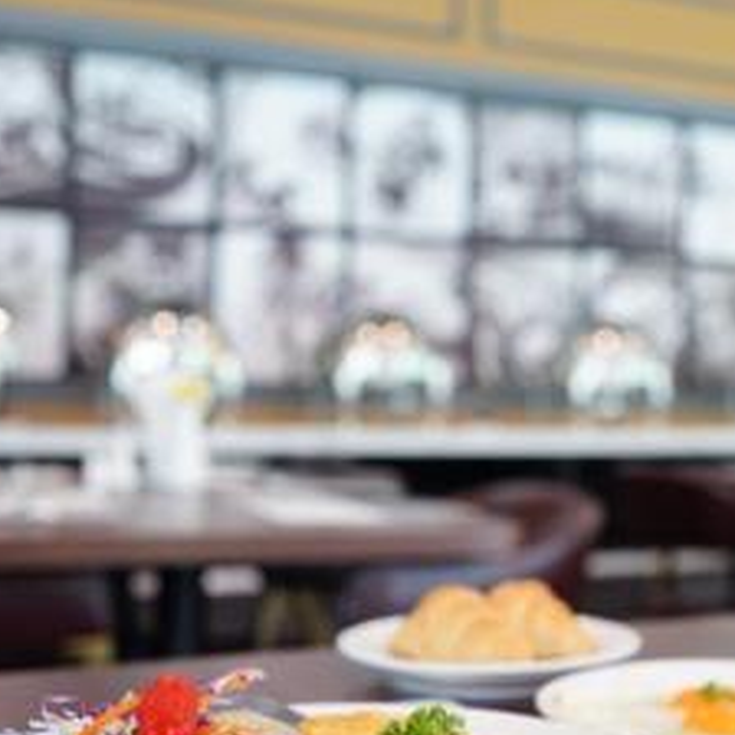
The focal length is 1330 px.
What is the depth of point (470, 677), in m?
1.097
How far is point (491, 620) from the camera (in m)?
1.145
